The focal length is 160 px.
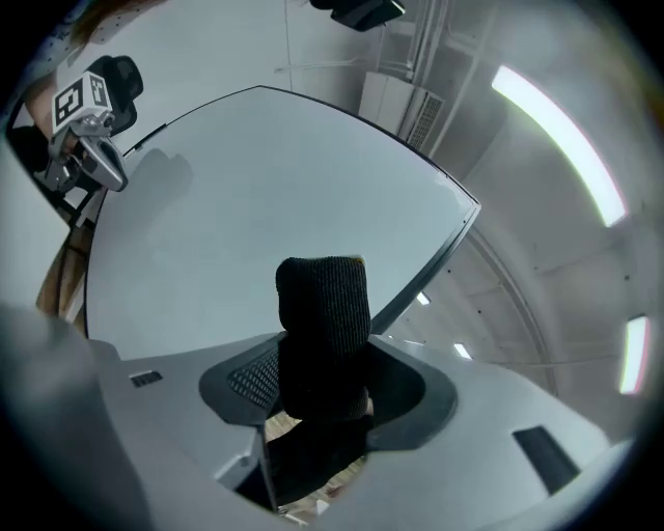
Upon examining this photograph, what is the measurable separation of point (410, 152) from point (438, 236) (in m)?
0.24

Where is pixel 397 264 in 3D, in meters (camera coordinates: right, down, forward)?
(0.090, 0.004, 0.198)

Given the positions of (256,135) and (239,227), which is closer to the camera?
(239,227)

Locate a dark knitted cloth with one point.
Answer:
(324,306)

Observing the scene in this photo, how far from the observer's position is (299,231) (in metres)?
0.21

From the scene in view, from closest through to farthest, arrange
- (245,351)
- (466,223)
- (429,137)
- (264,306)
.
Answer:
(245,351) < (264,306) < (466,223) < (429,137)

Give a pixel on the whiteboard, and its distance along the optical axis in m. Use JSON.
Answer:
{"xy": [259, 177], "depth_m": 0.240}

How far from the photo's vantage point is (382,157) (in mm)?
285

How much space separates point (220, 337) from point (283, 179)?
0.25 meters

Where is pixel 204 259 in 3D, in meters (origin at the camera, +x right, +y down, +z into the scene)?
(-0.173, -0.003, 0.183)

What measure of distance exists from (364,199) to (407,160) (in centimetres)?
18.1

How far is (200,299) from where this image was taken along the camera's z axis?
0.537 ft

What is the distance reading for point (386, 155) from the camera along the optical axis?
0.29m

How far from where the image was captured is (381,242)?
20.9cm

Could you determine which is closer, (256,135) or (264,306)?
(264,306)

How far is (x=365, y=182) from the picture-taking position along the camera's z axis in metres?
0.25

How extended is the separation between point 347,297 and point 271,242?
0.492 ft

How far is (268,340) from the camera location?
79 millimetres

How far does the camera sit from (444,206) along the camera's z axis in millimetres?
247
